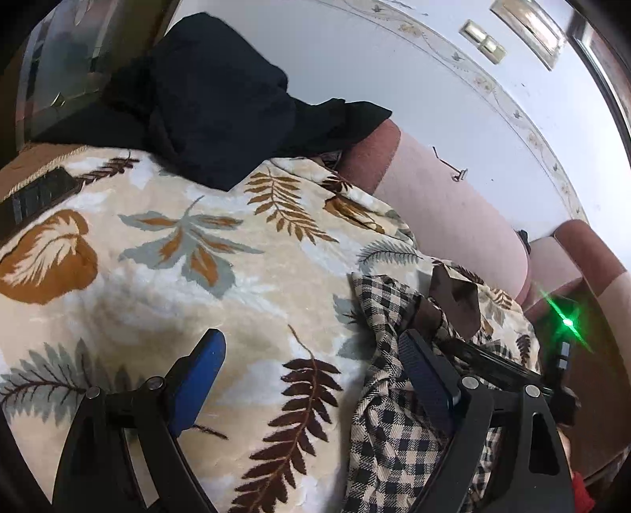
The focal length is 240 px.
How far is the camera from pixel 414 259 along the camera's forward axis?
51.6 centimetres

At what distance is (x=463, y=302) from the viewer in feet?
1.401

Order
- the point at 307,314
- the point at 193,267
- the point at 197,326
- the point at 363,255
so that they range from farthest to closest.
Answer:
the point at 363,255
the point at 307,314
the point at 193,267
the point at 197,326

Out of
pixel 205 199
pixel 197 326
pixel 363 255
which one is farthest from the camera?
pixel 363 255

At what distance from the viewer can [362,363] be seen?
0.816ft

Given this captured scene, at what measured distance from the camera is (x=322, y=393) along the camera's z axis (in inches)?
7.95

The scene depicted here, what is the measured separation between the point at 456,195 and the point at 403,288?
374 mm

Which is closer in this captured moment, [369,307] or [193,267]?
[193,267]

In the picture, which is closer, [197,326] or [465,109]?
[197,326]

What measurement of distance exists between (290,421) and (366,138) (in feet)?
1.891

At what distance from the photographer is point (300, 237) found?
1.116 feet

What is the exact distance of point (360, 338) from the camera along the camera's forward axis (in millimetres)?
274

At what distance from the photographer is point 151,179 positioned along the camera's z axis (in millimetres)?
273

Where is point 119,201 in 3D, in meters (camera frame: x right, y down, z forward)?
(-0.234, -0.068, 0.218)

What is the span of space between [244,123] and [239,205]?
0.124 m

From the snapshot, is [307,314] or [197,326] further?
[307,314]

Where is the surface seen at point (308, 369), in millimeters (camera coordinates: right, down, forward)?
(-7, 105, 212)

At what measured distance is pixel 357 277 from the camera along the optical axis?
0.352 m

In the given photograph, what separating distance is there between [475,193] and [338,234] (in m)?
0.507

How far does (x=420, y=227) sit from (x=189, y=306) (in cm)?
55.0

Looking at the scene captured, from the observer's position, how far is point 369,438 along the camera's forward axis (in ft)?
0.552

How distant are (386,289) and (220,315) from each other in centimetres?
22.3

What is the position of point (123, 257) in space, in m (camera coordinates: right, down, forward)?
(-0.180, -0.001, 0.178)
